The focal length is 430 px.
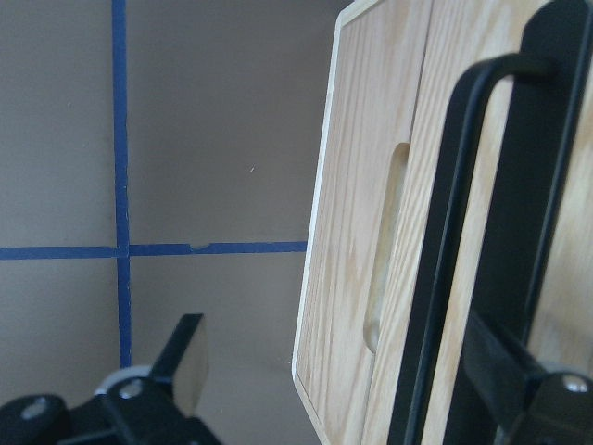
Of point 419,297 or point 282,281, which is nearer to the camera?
point 419,297

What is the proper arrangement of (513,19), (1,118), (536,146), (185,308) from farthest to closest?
(185,308) → (1,118) → (513,19) → (536,146)

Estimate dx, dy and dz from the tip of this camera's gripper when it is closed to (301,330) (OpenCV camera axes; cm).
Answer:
(-1.4, 6.2, 24.0)

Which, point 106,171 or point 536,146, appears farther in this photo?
point 106,171

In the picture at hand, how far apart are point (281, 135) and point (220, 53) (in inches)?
3.23

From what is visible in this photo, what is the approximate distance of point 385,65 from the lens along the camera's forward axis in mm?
270

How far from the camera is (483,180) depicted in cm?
16.3

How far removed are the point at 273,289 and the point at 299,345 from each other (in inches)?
2.24

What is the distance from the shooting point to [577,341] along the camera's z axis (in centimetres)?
12.7

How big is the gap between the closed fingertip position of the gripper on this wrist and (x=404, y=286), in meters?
0.078

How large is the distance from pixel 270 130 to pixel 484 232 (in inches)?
9.81

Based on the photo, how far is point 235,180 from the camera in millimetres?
373

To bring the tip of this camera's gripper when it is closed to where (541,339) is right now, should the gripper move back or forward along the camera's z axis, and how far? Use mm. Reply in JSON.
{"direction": "back", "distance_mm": 22}

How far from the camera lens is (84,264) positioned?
1.164 feet

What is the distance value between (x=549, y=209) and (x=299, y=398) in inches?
14.18

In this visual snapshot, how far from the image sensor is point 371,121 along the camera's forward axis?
0.934ft

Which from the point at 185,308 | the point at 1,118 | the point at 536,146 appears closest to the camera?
the point at 536,146

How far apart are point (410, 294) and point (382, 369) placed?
5.2 centimetres

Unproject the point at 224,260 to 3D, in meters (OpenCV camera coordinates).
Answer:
(-0.071, 0.035, 0.384)

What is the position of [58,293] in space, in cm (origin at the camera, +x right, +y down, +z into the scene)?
(-20.1, 5.9, 35.4)

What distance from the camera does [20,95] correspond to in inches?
12.59

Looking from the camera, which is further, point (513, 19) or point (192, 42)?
point (192, 42)

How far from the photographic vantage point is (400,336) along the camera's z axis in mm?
226

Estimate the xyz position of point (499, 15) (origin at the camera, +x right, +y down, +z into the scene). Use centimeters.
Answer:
(7.8, -8.2, 17.3)

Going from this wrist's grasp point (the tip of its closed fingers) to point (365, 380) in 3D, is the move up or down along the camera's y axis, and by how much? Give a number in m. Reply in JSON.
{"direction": "down", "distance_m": 0.059}

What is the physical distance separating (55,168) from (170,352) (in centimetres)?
27.9

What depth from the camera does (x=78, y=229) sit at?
0.348 meters
